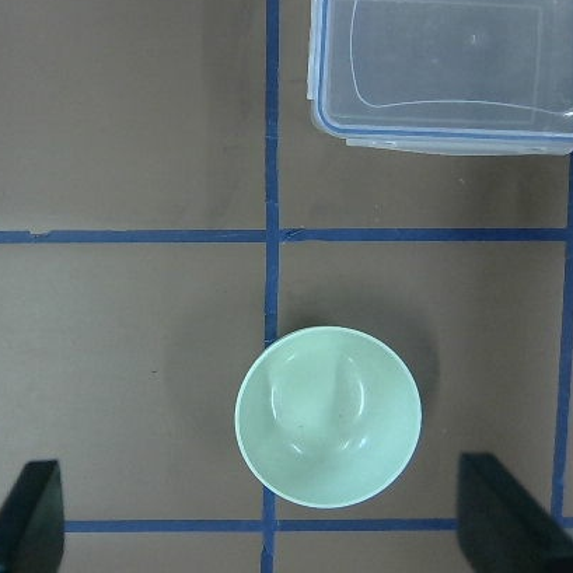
(1) Determine whether the green bowl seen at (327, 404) is within 20 centimeters of the end-effector fingertips.
Solution: no
